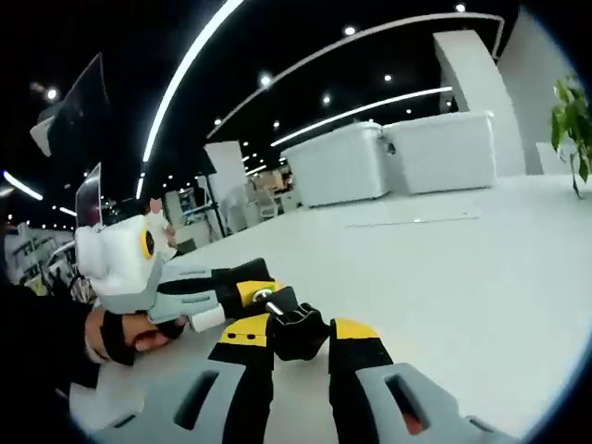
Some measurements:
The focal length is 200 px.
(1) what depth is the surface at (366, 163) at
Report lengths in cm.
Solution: Somewhere near 64.3 centimetres.
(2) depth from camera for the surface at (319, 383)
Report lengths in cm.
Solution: Its depth is about 9.3 centimetres.
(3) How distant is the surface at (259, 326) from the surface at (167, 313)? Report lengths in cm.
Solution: That's roughly 9.0 centimetres.
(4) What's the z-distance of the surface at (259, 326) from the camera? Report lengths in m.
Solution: Close to 0.088 metres.
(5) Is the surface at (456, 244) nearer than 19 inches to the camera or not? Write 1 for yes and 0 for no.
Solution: 1
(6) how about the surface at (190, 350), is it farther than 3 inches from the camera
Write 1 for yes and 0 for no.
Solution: 1
